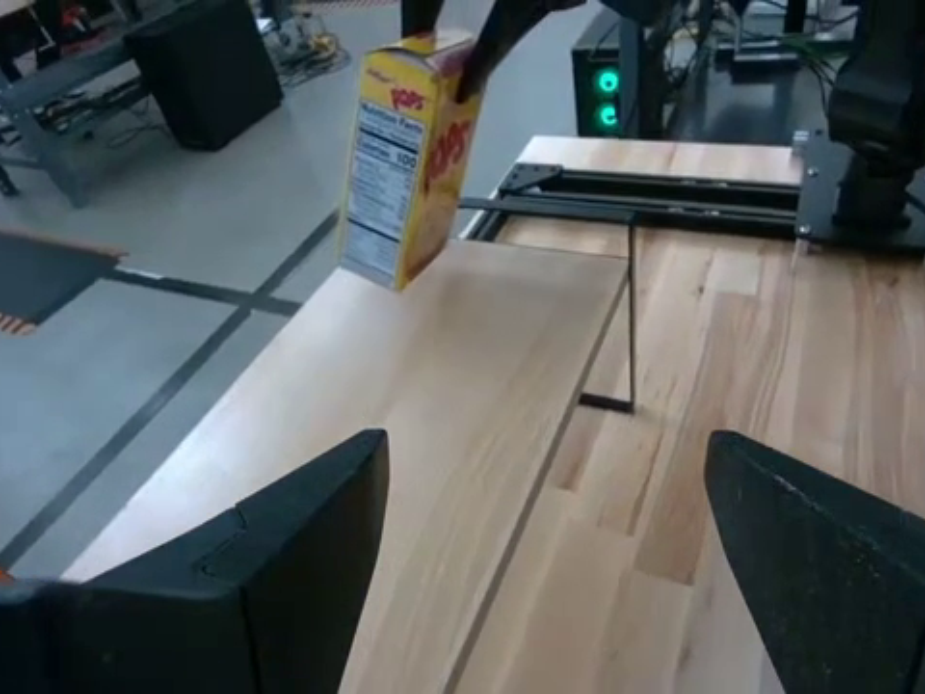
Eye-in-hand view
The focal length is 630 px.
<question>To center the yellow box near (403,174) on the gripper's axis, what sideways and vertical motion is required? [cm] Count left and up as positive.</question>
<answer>6.0, 3.2</answer>
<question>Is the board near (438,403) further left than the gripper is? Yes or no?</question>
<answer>Yes.</answer>
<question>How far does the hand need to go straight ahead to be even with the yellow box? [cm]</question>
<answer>23.4</answer>
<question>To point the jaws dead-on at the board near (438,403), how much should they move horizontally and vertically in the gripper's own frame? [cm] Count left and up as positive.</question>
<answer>4.3, -8.4</answer>
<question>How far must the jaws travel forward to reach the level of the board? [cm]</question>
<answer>20.6</answer>
